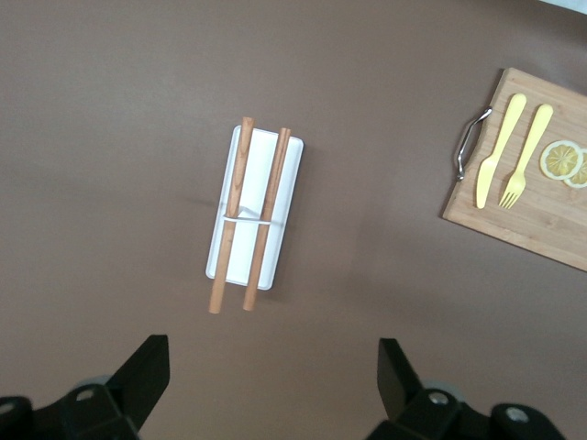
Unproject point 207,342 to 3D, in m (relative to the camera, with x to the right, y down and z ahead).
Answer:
(-0.146, 0.196, 0.585)

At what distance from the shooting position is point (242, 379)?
1.953ft

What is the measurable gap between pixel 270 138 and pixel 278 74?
9.7cm

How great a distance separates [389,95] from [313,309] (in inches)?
13.88

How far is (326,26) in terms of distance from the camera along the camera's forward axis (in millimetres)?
514

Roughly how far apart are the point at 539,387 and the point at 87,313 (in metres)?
0.77

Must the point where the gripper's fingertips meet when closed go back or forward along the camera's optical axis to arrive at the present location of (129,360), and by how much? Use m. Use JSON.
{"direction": "back", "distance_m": 0.038}

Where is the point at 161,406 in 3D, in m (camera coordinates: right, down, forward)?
(-0.229, 0.311, 0.601)

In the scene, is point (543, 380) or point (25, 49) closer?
point (25, 49)

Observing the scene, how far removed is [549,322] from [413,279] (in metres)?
0.24

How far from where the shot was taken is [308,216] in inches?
21.87

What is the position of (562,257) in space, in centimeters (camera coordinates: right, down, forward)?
(42.5, 5.3, 56.2)

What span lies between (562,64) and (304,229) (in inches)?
18.01

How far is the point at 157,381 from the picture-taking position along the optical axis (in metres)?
0.14

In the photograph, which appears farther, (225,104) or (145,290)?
(145,290)

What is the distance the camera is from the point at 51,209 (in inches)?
21.57

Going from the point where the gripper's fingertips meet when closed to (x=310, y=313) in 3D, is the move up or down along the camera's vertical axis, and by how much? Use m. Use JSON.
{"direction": "down", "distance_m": 0.085}

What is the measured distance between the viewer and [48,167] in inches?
21.19

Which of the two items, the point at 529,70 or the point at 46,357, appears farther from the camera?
the point at 46,357

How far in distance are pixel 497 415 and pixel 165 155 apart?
1.750 feet

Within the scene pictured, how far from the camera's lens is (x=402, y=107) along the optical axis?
533 mm

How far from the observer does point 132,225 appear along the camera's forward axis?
0.55m

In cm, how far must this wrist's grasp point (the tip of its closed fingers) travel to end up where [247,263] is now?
37.0

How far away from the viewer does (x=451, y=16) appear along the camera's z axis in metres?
0.52

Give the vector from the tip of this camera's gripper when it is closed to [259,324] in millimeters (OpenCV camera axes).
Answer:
(-51, 103, 417)
